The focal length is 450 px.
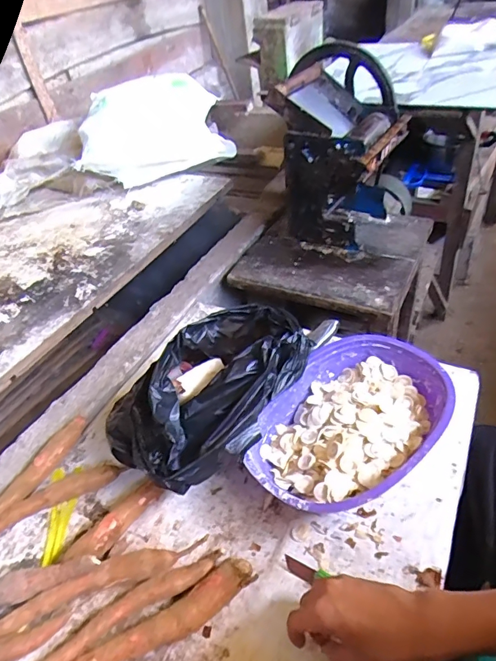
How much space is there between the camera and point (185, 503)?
0.606m

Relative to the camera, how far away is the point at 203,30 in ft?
7.931

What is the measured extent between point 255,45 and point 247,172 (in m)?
0.456

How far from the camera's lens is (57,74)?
1691 mm

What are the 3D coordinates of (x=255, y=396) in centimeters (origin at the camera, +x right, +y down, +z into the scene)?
(0.9, 8.8, 59.4)

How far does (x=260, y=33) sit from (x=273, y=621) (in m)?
1.765

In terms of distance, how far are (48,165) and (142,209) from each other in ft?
1.289

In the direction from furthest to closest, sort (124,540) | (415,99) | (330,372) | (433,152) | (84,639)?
(433,152)
(415,99)
(330,372)
(124,540)
(84,639)

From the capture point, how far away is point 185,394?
0.661 metres

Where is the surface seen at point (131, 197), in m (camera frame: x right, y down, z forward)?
(-0.338, -0.386, 1.289)

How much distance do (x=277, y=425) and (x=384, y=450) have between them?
6.04 inches

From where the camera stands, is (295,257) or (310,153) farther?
(295,257)

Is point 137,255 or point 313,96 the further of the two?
point 137,255

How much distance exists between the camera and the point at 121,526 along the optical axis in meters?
0.570

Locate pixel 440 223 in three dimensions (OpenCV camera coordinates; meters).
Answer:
(0.611, -0.341, 1.414)

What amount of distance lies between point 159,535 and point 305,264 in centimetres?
60.6

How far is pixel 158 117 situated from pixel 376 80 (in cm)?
75.0

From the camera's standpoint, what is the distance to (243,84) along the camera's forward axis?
8.280 feet

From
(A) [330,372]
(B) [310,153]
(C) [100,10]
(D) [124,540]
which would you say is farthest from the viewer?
(C) [100,10]

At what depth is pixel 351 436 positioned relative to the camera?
1.899ft

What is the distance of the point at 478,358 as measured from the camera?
5.001ft

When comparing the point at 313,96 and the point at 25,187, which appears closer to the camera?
the point at 313,96

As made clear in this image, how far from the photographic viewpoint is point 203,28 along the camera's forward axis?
2413 mm
